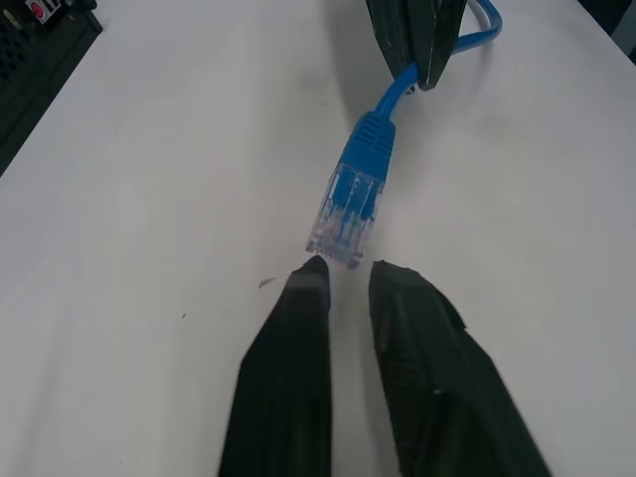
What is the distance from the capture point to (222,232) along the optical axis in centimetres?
16.7

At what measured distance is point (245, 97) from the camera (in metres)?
0.221

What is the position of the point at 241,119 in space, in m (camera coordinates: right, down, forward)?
(-0.041, -0.066, 0.210)

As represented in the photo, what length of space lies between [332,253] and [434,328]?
3.2 centimetres

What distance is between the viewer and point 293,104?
8.22 inches

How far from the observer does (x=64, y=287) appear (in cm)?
16.9

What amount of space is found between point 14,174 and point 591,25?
0.335 m

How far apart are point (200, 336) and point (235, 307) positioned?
16 millimetres

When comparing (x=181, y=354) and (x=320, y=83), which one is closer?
(x=181, y=354)

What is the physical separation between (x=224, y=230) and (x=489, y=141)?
120 mm

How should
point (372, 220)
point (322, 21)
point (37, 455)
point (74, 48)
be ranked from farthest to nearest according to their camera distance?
1. point (74, 48)
2. point (322, 21)
3. point (37, 455)
4. point (372, 220)

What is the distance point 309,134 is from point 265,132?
2.4cm

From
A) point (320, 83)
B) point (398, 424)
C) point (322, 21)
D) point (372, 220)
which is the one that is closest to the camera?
point (398, 424)

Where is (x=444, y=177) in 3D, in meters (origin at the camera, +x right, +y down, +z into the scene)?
(0.052, -0.026, 0.160)

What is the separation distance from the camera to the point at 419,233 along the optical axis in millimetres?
146

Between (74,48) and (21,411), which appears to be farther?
(74,48)

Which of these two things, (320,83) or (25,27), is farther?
(25,27)

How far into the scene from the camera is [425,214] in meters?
0.151

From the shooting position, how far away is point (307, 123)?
198mm

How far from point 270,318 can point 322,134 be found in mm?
134

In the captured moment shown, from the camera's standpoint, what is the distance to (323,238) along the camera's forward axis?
0.094 m

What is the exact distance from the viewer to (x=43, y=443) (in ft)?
0.429

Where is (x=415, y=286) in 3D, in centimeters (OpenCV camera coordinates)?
(2.1, 1.0, 8.3)
